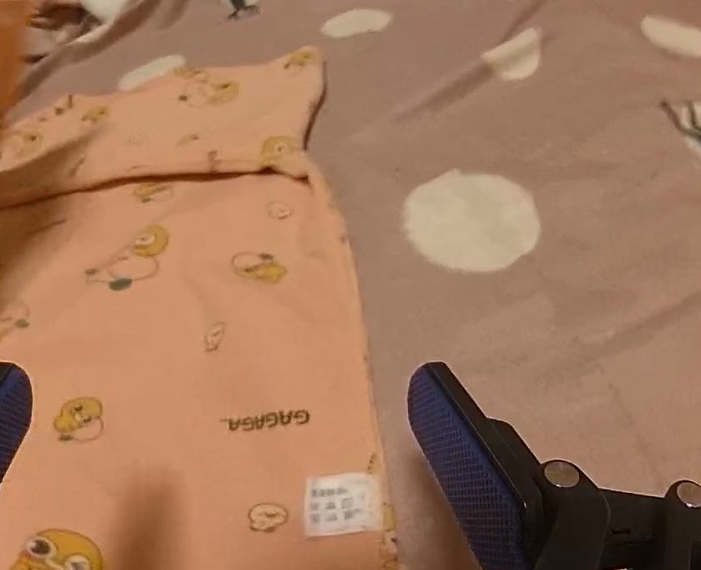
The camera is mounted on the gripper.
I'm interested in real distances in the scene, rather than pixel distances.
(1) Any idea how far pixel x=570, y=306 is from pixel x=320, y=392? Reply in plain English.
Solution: Measured in 3D, the distance from pixel x=570, y=306 to pixel x=320, y=392 is 107 mm.
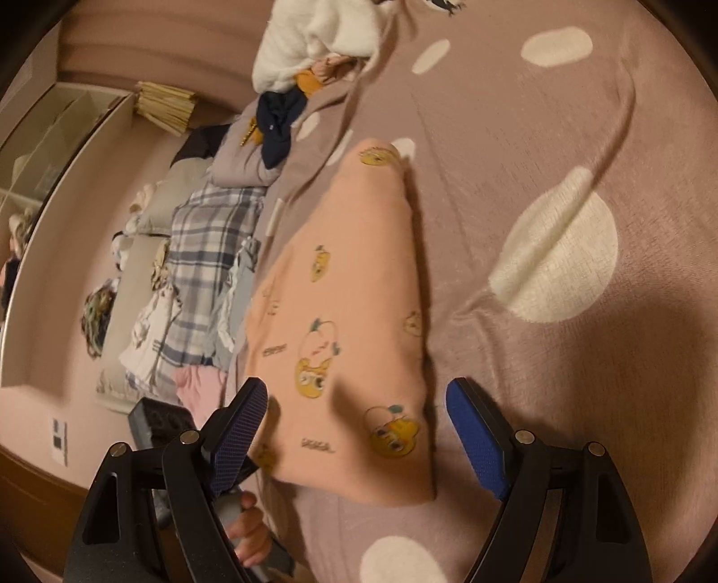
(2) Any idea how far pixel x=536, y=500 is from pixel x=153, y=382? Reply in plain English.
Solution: Measured in 3D, the distance from pixel x=536, y=500 to pixel x=153, y=382 is 871 mm.
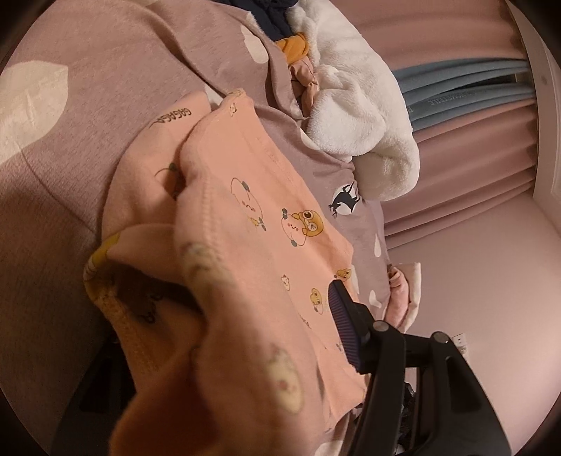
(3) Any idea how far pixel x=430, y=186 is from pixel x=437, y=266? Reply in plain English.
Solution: Measured in 3D, the distance from pixel x=430, y=186 to pixel x=437, y=266 is 588 mm.
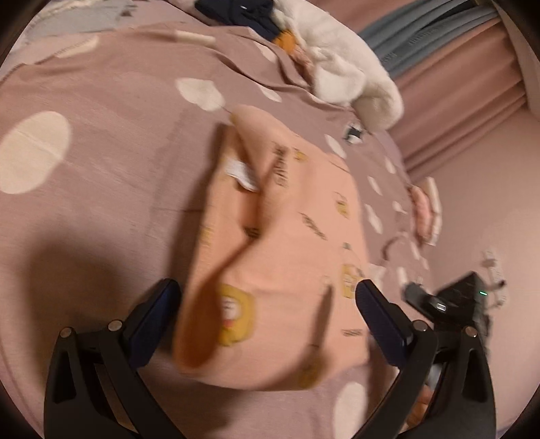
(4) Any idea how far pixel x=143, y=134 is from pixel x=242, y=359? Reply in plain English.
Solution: Measured in 3D, the distance from pixel x=143, y=134 to pixel x=242, y=359 is 152 mm.
